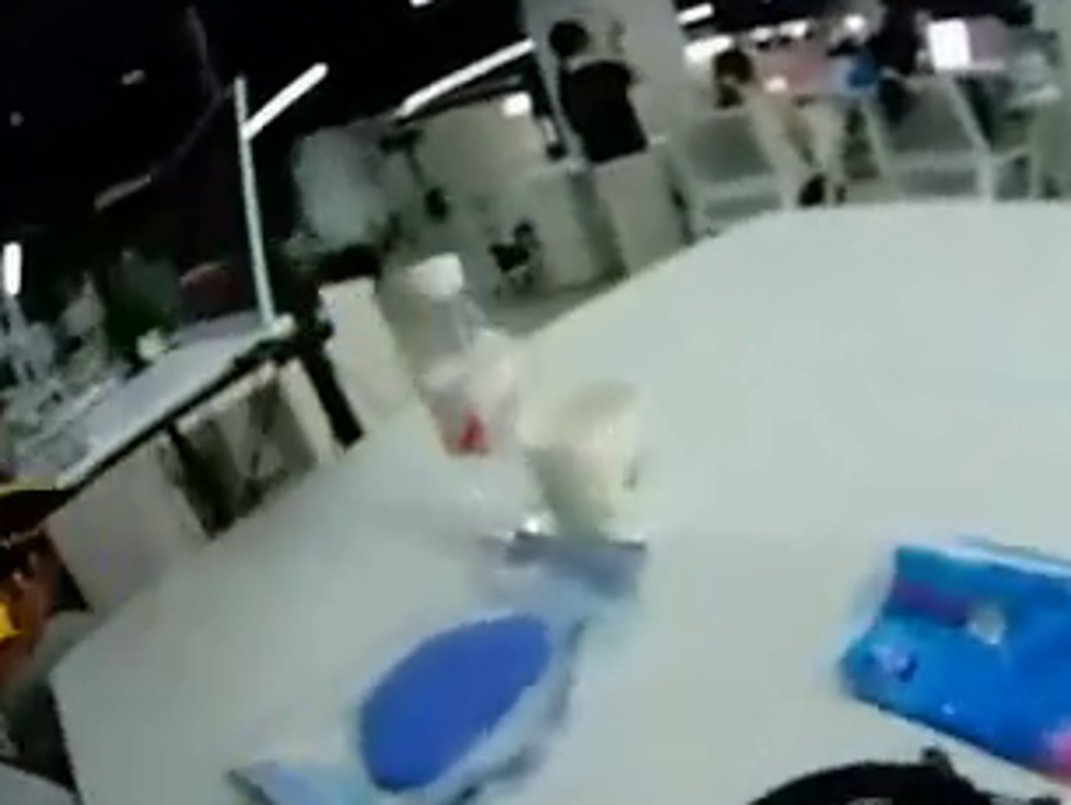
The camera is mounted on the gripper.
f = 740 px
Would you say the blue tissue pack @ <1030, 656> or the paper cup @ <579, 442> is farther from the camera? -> The paper cup, I'd say.
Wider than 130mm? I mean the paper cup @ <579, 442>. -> Nope.
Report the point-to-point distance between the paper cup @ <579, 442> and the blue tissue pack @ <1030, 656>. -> It's about 232mm.
